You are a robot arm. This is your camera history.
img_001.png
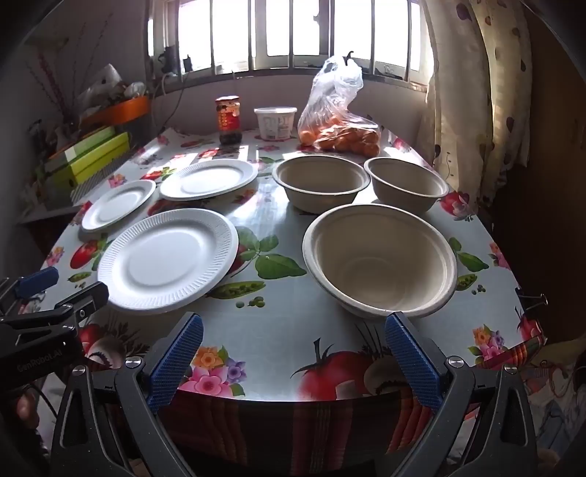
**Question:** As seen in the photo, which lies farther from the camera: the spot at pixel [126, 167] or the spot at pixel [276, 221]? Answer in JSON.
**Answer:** {"value": "spot at pixel [126, 167]"}

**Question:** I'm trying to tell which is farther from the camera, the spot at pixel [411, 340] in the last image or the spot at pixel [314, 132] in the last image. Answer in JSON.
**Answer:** {"value": "spot at pixel [314, 132] in the last image"}

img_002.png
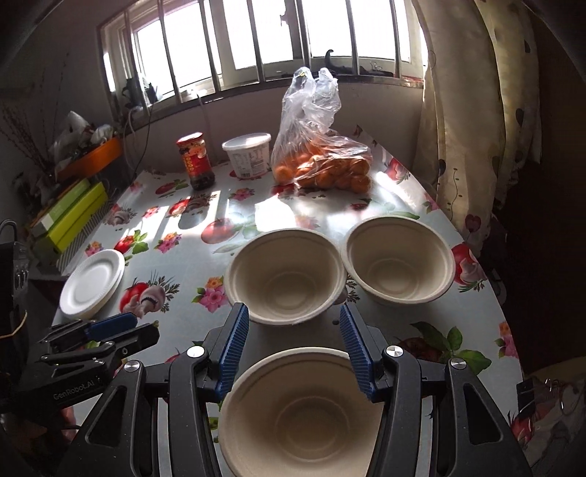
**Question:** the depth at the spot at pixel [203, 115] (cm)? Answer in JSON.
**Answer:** {"value_cm": 58.6}

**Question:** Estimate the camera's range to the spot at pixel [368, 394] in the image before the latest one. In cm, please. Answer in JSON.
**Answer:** {"value_cm": 12.8}

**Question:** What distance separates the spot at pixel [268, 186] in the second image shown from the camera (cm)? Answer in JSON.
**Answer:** {"value_cm": 47.9}

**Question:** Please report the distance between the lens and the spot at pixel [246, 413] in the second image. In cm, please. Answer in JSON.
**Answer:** {"value_cm": 14.1}

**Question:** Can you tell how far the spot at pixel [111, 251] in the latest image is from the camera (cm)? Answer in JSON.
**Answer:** {"value_cm": 35.4}

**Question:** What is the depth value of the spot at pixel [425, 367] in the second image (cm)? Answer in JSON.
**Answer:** {"value_cm": 6.6}

